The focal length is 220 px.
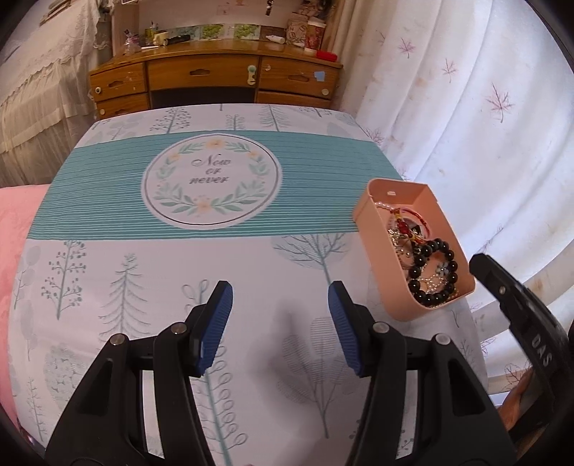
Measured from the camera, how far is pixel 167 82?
2.334 ft

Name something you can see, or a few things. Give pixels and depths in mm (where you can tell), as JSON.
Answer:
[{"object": "black bead bracelet", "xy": [434, 272]}, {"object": "table", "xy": [144, 272], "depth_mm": 193}, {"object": "wooden desk", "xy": [215, 77], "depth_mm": 740}, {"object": "white curtain", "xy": [484, 125]}]

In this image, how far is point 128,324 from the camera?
0.520ft

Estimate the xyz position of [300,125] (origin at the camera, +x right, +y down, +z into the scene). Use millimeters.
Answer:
(39, -205, 416)

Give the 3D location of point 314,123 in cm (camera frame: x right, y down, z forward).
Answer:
(7.0, -22.1, 43.4)

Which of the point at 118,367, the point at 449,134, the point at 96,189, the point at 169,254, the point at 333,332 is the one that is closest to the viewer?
the point at 118,367

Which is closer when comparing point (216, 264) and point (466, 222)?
point (216, 264)

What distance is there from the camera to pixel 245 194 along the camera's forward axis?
278 mm

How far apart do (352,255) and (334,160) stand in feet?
0.596

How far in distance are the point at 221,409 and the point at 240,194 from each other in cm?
24.3

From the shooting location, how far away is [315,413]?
0.461 feet

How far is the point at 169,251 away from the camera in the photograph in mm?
213

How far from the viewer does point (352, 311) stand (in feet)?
0.285

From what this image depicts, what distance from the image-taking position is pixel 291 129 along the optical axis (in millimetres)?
400

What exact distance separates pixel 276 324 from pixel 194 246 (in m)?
0.117

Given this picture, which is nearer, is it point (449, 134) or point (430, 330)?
point (430, 330)

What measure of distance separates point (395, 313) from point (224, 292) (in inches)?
7.35

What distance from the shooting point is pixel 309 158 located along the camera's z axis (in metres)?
0.347
